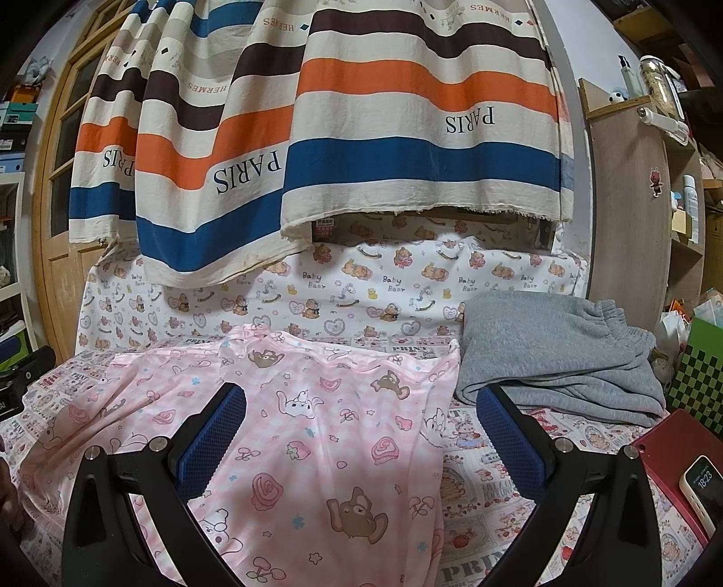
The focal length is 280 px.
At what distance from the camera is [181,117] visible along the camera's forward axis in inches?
12.97

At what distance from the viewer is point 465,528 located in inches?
5.02

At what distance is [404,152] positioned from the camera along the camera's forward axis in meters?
0.340

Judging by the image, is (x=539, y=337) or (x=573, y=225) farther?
(x=573, y=225)

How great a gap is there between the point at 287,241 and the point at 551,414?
42.9cm

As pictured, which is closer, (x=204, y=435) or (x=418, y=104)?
(x=204, y=435)

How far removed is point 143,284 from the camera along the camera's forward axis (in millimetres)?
440

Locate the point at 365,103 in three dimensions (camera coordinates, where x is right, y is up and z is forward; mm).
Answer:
(5, 282, 314)

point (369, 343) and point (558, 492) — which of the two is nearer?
point (558, 492)

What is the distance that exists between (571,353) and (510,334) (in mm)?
78

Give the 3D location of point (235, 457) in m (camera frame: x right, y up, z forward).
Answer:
(-0.101, -0.122, 0.181)

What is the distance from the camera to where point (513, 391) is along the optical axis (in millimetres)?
250

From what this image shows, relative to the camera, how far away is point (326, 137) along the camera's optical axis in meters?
0.308

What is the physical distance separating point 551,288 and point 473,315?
241 mm

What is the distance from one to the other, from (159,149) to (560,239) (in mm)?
828

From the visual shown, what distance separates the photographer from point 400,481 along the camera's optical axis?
167 mm

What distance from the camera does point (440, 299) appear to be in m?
0.463

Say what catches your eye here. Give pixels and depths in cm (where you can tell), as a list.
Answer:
- red box [669, 465]
- phone [705, 488]
- pants [316, 443]: 20.3 cm
